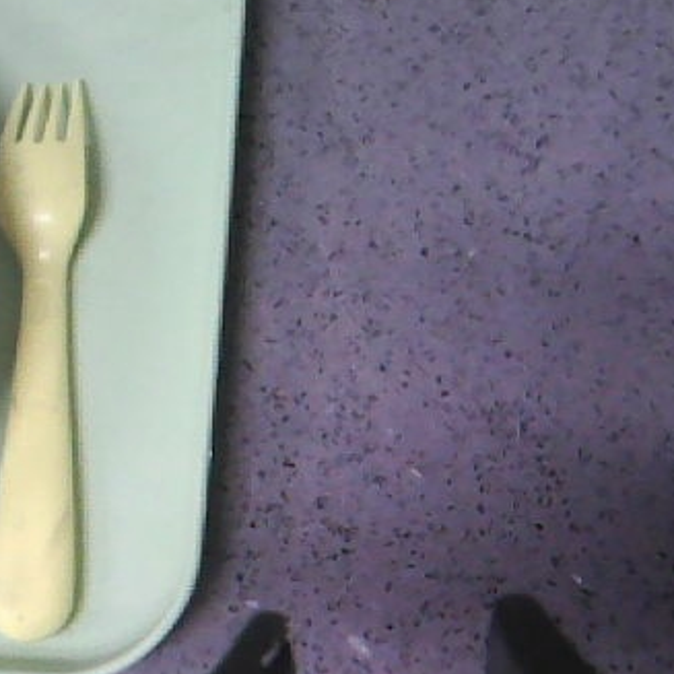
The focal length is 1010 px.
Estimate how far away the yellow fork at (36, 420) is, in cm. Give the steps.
True size ~ 15.5 cm
Opposite edges: (33, 640), (41, 87)
Apparent size = sqrt((41 - 33)**2 + (640 - 87)**2) = 553 px
Depth = focal length * true size / apparent size = 1010 * 15.5 / 553 = 28.3 cm
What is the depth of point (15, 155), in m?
0.29
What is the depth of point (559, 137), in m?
0.29
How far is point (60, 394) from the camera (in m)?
0.28
